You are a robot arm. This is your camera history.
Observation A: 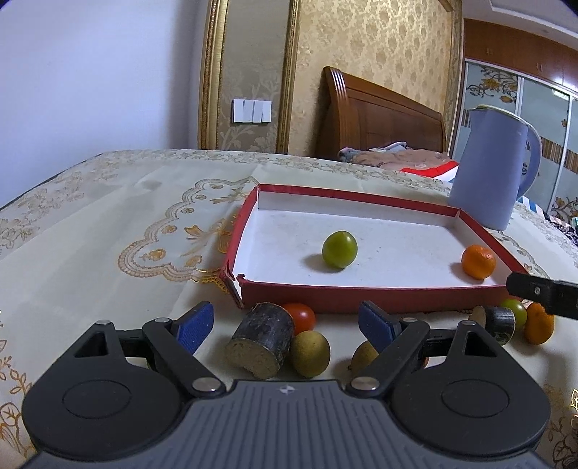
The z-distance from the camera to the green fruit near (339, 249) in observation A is 24 centimeters.
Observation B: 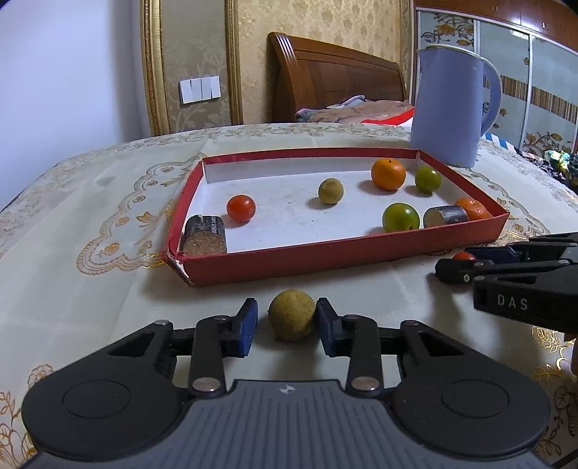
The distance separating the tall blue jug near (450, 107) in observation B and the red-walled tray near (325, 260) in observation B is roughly 41 centimeters.
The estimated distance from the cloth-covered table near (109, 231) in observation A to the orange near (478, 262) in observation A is 43 centimeters.
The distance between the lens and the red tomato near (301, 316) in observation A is 17 centimeters.
